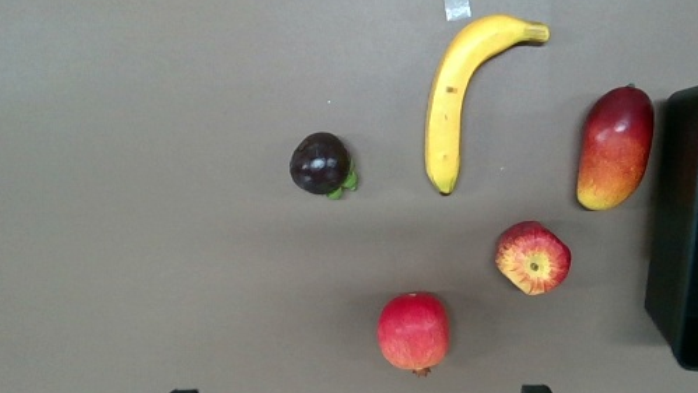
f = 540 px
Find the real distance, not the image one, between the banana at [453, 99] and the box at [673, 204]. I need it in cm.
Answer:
22.3 cm.
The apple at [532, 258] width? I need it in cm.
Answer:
7.2 cm.
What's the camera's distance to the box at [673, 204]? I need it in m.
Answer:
0.491 m.
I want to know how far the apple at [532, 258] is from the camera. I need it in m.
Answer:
0.518 m.
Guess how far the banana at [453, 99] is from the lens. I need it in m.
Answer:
0.522 m.
